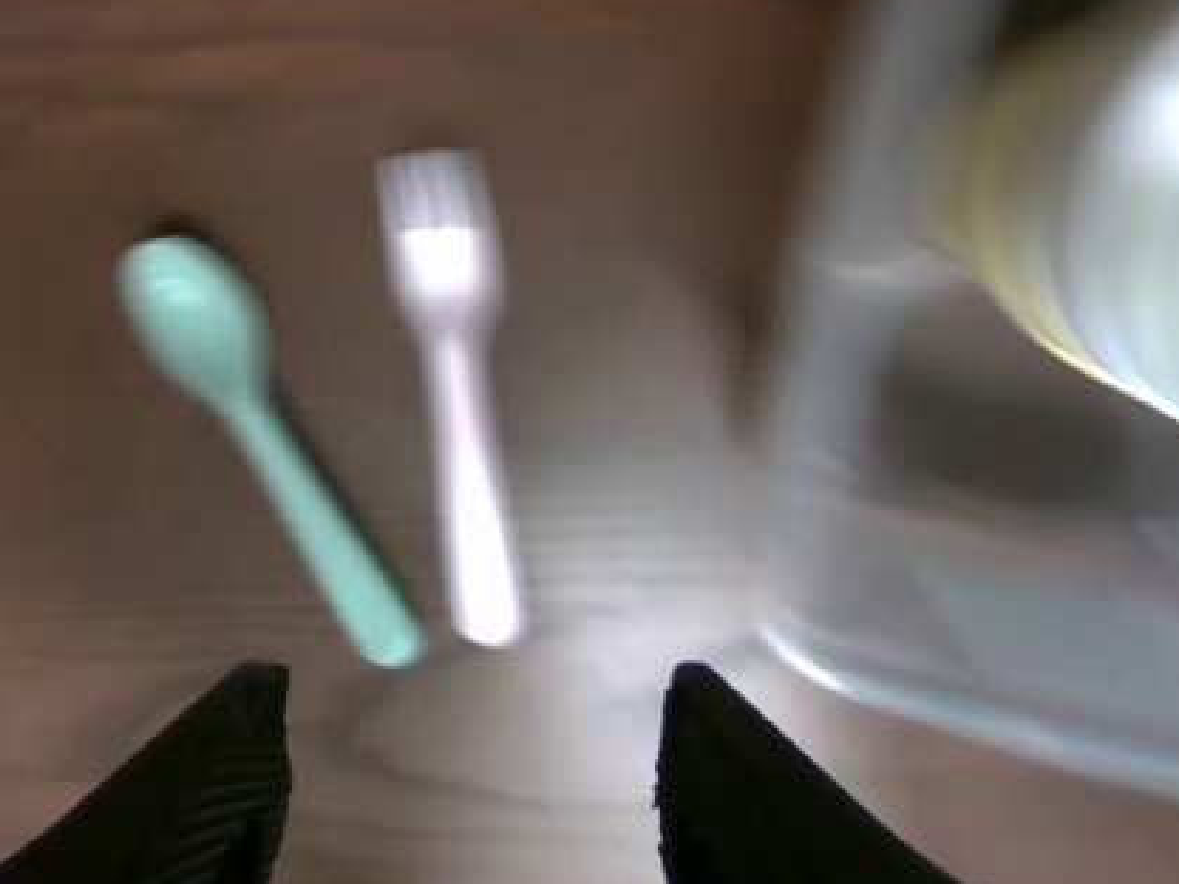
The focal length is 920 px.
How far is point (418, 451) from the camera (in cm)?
29.8
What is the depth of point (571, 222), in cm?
27.4
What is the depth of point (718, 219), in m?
0.269
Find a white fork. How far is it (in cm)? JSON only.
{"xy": [435, 188], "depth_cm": 27.6}
